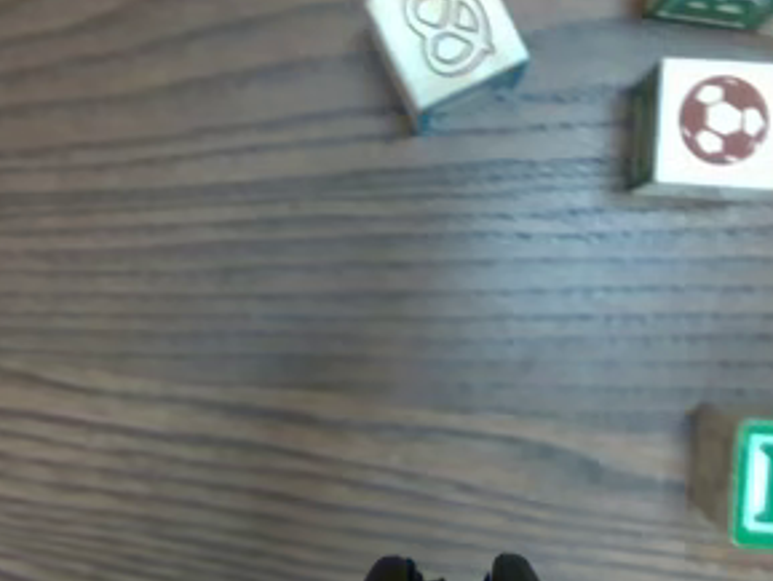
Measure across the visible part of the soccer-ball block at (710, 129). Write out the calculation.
Real size ≈ 3.1 cm
Endpoints: (708, 193), (714, 62)
Size in the image = √((714 − 708)² + (193 − 62)²) = 131 px
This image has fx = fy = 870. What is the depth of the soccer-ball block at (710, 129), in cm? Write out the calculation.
Distance = focal length × real size ÷ size in the image = 870 × 3.1 ÷ 131 = 20.6 cm
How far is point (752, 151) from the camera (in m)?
0.203
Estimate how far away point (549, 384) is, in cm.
23.3
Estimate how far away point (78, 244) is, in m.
0.233
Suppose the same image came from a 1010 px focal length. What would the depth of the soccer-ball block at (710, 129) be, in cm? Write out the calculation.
Distance = focal length × real size ÷ size in the image = 1010 × 3.1 ÷ 131 = 23.9 cm
